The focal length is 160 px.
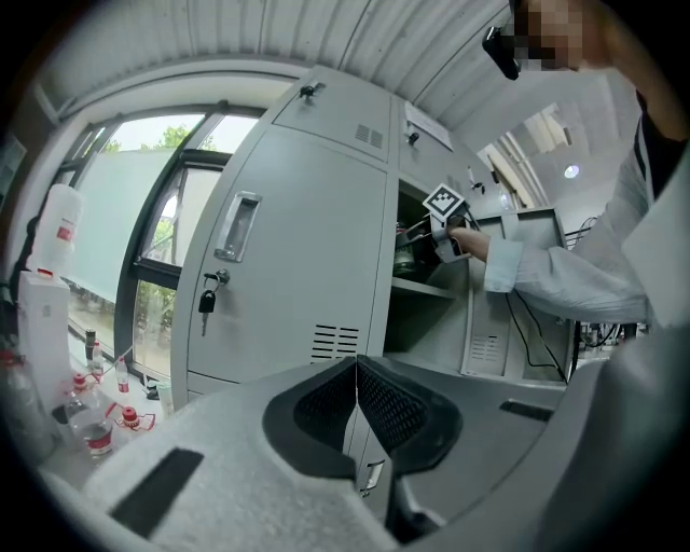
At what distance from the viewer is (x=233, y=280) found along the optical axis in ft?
0.632

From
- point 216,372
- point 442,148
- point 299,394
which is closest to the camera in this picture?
point 299,394

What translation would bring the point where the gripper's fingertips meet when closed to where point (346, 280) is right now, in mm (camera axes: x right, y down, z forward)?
(-13, -46, 139)

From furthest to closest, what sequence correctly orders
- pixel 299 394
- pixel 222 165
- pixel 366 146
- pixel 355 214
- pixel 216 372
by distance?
pixel 222 165, pixel 366 146, pixel 355 214, pixel 216 372, pixel 299 394

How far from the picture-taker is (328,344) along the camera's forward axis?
0.741ft

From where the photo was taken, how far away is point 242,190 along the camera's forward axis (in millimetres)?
208

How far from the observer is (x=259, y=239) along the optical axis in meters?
0.211

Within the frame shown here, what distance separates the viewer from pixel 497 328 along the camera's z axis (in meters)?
0.297

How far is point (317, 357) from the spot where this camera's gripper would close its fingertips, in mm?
136

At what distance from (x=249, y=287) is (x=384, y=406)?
0.677 feet

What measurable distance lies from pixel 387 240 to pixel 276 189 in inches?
8.13

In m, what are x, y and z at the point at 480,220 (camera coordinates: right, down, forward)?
(0.368, -0.158, 0.376)

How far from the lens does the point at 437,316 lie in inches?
18.13

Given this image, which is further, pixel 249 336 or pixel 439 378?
pixel 249 336

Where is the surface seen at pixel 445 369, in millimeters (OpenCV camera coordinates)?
(256, 250, 364)

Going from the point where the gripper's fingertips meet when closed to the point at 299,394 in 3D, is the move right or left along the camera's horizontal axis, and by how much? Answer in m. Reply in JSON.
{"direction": "left", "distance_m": 0.030}

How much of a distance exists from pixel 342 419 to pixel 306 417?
0.137ft

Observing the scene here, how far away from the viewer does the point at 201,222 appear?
0.599 feet

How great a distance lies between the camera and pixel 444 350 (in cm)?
40.0

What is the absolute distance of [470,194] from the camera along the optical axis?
0.440 metres

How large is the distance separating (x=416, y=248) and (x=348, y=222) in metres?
0.203

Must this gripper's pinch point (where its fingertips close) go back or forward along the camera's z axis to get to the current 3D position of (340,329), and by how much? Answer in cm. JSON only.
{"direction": "forward", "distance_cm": 12.5}

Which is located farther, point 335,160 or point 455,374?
point 455,374

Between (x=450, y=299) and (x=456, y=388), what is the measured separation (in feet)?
1.409

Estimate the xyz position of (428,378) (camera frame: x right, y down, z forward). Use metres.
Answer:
(0.040, 0.053, 0.071)

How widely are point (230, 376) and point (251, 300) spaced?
113 millimetres
